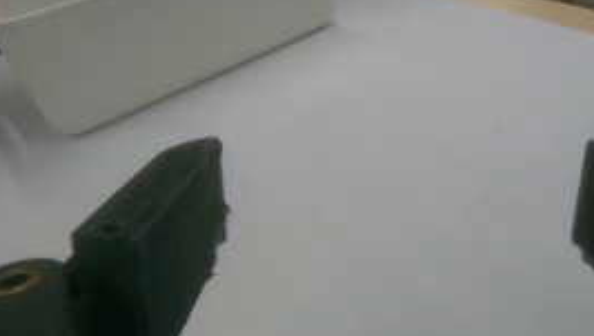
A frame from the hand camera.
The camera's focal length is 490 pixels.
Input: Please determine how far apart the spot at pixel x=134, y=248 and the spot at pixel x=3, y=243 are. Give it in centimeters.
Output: 27.2
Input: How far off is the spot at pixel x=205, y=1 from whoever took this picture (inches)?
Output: 14.4
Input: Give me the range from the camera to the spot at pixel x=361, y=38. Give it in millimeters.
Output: 426
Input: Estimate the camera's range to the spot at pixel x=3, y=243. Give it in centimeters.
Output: 29.6
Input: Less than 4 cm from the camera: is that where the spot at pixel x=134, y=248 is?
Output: no
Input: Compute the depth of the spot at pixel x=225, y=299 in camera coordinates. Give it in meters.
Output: 0.239
